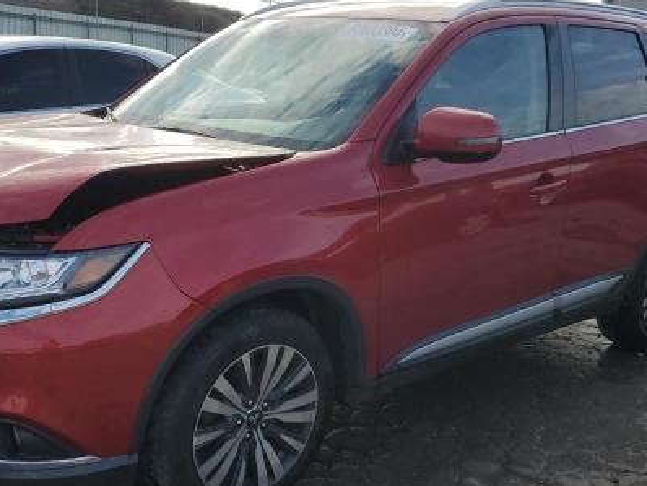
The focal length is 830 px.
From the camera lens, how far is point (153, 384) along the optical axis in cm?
246

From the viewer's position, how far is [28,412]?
2.27 m

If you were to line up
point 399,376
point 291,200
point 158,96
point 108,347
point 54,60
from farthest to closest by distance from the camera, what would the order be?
1. point 54,60
2. point 158,96
3. point 399,376
4. point 291,200
5. point 108,347

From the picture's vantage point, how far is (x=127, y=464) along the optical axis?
2.48 m

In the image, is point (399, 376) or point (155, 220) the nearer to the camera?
point (155, 220)

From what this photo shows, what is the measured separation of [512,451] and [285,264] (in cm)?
157

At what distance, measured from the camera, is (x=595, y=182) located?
4.04 metres

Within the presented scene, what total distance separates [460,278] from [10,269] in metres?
1.81

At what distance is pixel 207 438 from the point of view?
2.67 meters

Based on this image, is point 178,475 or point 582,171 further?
point 582,171

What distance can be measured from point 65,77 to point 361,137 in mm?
4112

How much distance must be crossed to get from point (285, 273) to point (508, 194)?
124cm

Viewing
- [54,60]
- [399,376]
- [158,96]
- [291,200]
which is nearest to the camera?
[291,200]

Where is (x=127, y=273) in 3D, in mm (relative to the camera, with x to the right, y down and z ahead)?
(-567, 89, 2373)

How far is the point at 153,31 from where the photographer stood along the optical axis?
25447 mm

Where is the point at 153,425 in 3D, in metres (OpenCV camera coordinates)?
(-0.53, 0.57, 2.54)

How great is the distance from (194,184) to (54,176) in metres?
0.43

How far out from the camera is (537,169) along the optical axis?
3686 millimetres

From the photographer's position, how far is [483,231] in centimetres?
346

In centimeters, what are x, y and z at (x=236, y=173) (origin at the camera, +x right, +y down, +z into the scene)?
(-29, -23, 272)

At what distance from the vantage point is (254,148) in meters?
3.02

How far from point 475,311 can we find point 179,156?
1.49 metres

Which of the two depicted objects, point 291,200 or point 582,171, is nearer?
point 291,200
